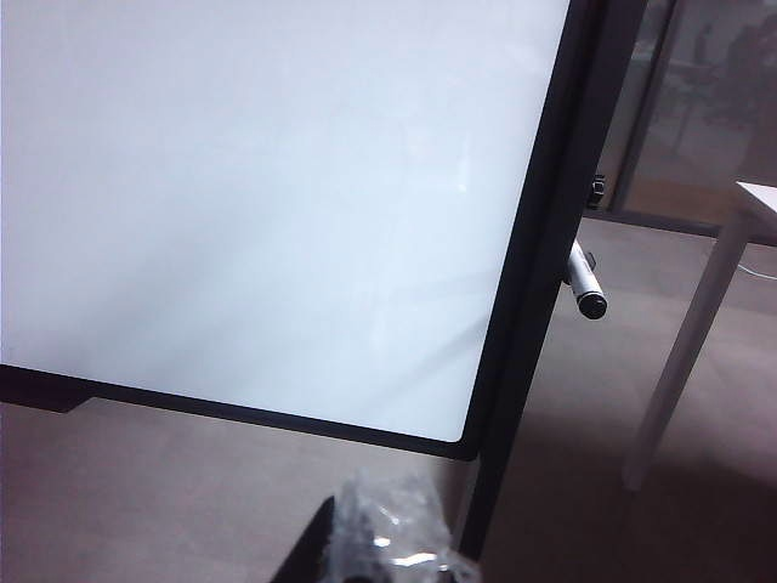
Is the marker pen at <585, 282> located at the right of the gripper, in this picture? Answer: yep
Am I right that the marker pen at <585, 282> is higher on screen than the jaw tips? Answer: yep
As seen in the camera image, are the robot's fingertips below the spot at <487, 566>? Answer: nope
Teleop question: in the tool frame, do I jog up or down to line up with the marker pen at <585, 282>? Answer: down
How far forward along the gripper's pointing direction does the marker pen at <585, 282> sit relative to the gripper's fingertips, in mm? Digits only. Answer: 228
